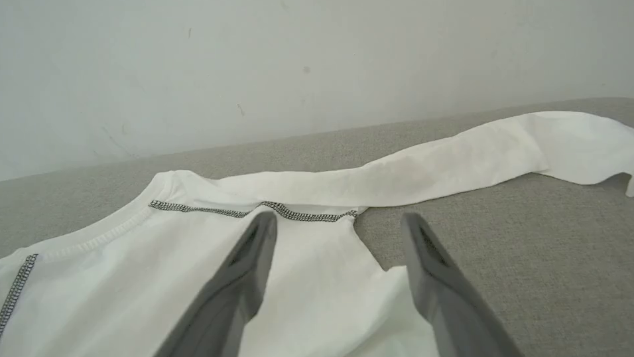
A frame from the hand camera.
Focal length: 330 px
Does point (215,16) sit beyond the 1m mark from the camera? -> No.
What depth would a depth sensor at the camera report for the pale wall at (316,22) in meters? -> Roughly 0.452m from the viewpoint.
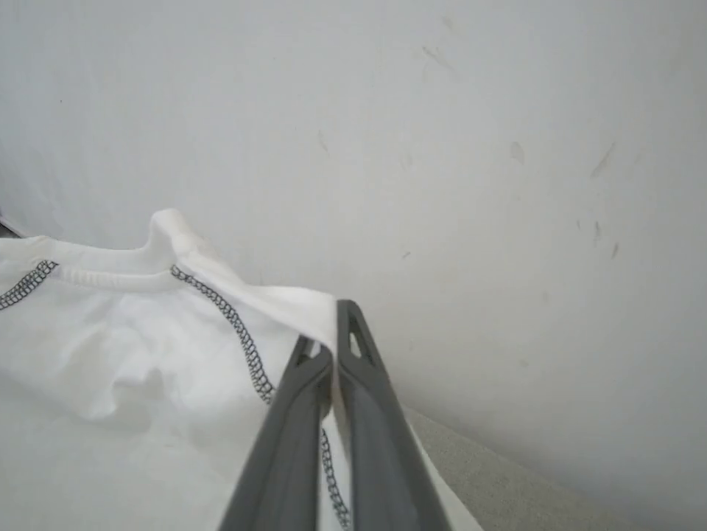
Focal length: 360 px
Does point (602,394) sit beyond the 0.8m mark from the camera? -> No.
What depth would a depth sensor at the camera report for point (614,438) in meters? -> Roughly 0.379m from the viewpoint.
